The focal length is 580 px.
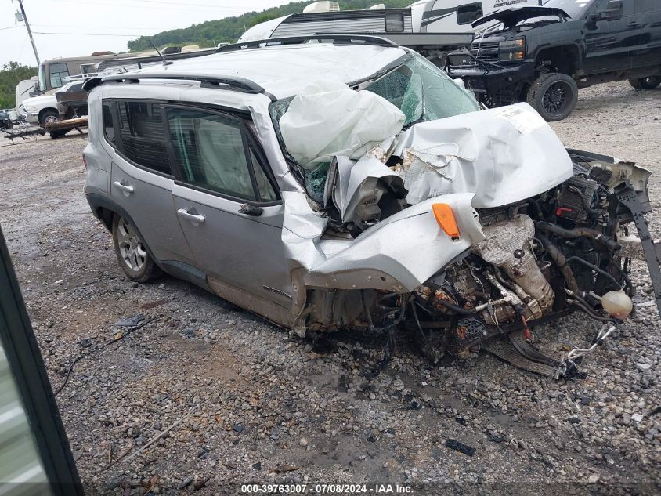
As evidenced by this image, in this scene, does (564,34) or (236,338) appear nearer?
(236,338)

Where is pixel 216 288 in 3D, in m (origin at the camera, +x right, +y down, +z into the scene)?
(-0.86, 0.31, 4.39)

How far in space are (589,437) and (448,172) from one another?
157 cm

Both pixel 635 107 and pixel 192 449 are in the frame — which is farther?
pixel 635 107

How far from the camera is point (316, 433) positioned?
323cm

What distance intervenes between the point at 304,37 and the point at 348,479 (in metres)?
3.89

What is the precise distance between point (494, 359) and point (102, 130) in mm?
3683

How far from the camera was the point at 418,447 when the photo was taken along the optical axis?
9.96 feet

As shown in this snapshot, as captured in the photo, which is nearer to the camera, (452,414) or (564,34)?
(452,414)

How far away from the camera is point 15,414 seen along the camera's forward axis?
1985 mm

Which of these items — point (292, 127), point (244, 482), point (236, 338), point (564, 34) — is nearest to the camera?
point (244, 482)

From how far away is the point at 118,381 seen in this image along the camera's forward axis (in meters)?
3.98

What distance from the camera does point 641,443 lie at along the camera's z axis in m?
2.86

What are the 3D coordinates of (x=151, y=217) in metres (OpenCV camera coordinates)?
(-1.41, -0.24, 4.60)

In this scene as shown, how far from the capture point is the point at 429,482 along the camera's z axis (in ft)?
9.19

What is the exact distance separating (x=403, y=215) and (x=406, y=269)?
0.35 metres

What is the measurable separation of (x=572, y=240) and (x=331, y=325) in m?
1.58

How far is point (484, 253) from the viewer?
326 centimetres

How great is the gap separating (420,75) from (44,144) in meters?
16.2

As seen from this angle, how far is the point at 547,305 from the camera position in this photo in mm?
3409

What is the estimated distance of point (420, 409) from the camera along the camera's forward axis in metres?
3.31

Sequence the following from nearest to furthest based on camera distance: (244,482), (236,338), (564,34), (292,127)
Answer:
(244,482)
(292,127)
(236,338)
(564,34)

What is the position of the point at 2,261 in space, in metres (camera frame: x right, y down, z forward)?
(-1.06, 0.04, 1.89)
